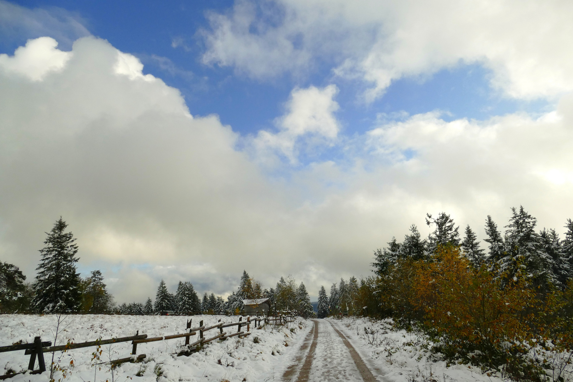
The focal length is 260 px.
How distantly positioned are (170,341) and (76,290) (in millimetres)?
32163

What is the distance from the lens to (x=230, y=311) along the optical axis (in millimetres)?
77938

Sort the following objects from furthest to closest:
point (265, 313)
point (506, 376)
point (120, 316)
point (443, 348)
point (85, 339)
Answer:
point (265, 313) → point (120, 316) → point (85, 339) → point (443, 348) → point (506, 376)

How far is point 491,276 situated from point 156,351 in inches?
547

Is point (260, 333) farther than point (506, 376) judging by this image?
Yes

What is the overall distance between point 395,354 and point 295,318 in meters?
33.9

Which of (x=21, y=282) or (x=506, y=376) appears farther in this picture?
(x=21, y=282)

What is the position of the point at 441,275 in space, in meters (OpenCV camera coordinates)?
(7.77, 4.24, 12.91)

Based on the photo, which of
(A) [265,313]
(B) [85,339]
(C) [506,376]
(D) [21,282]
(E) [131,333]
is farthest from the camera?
(A) [265,313]

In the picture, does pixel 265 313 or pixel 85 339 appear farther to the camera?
pixel 265 313

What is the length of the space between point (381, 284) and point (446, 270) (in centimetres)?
1910

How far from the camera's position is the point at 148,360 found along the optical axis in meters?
9.73

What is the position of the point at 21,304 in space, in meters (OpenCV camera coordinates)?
(-42.94, 18.45, 41.88)

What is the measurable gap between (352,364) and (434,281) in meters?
5.35

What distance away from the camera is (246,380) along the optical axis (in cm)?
980

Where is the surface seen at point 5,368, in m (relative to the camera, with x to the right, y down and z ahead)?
(-8.31, 5.25, 7.62)

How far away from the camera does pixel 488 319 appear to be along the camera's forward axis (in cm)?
948

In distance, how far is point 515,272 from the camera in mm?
10820

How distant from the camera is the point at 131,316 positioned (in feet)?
89.7

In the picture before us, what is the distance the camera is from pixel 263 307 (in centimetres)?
6100

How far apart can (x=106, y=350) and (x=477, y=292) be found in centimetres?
1541

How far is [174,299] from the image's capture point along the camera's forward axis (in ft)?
262

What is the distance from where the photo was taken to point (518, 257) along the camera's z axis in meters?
9.62
